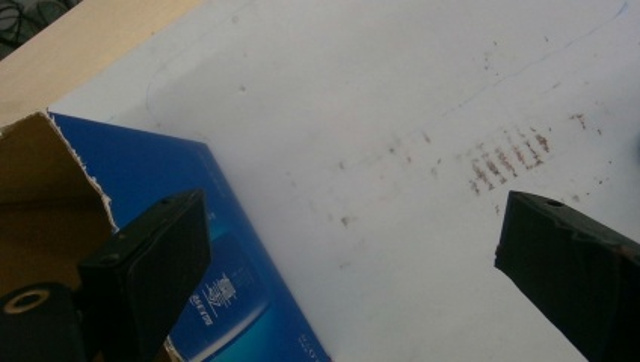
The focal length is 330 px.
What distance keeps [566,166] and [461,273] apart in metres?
0.13

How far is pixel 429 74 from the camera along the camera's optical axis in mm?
287

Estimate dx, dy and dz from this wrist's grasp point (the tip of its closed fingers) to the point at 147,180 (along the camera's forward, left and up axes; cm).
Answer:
(8.6, 11.5, 0.8)

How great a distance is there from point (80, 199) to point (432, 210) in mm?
297

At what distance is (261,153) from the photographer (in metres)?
0.31

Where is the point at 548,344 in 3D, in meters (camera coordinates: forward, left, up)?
(0.285, -0.200, -0.143)

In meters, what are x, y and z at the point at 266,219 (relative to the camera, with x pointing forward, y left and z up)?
(0.313, 0.052, -0.036)

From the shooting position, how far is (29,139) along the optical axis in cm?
17.0

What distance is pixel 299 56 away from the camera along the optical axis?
30.2 centimetres

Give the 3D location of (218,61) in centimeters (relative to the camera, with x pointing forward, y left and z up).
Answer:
(31.4, 9.8, 11.6)

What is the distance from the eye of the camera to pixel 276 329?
0.816ft

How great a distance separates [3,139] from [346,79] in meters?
0.24

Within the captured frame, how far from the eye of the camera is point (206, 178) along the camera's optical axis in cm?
27.6

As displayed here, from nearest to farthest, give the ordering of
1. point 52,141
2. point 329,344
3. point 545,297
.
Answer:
point 545,297 → point 52,141 → point 329,344

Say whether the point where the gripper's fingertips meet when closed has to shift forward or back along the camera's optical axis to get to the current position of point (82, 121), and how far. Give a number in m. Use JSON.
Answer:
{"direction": "forward", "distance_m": 0.060}

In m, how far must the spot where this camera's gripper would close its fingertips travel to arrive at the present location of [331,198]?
0.19

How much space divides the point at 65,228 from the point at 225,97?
0.17 metres

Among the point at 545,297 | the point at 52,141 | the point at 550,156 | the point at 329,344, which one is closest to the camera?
the point at 545,297

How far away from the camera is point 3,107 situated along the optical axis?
0.36 meters

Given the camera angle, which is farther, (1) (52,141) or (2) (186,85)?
(2) (186,85)

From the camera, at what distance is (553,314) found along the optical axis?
78 millimetres

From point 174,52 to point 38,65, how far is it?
0.16 metres

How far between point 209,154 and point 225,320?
0.16 metres

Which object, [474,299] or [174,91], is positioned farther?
[174,91]

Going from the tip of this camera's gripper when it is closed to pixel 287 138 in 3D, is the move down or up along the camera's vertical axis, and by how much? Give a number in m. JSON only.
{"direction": "up", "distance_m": 0.048}

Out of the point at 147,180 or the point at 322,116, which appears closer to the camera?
the point at 147,180

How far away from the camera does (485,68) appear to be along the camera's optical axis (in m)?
0.28
